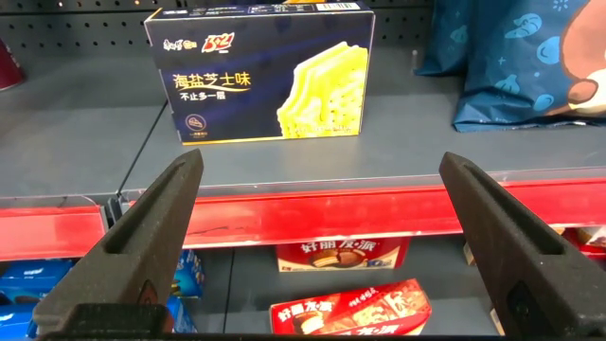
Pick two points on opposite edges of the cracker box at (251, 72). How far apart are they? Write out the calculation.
Physical span: about 16.9 cm
Opposite edges: (161, 77), (367, 66)
Span in pixels = sqrt((367 - 161)^2 + (77 - 66)^2) = 206 px
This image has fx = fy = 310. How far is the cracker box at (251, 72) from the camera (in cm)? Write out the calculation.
Depth = focal length * physical span / span in pixels = 310 * 16.9 / 206 = 25.4 cm
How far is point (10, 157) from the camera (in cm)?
26.7
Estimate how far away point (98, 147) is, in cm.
27.6
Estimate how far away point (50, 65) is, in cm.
42.2
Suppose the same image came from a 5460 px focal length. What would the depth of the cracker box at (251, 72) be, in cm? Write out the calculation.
Depth = focal length * physical span / span in pixels = 5460 * 16.9 / 206 = 447.9 cm
